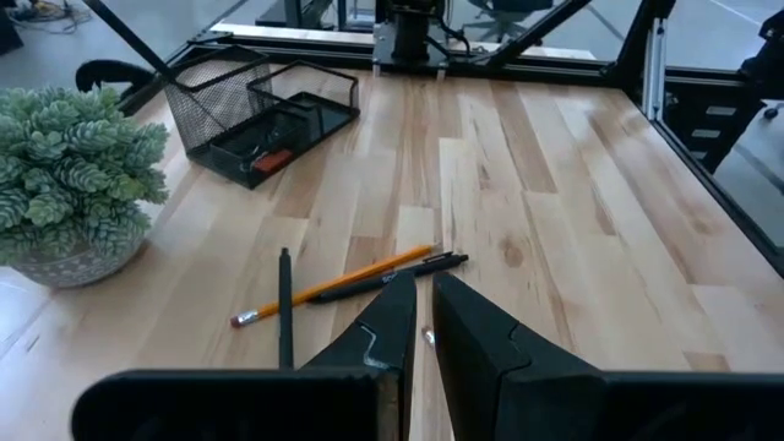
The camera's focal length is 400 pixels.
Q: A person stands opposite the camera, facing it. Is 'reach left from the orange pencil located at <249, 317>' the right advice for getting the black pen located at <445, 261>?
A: yes
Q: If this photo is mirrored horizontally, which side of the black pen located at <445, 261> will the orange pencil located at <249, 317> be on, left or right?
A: right
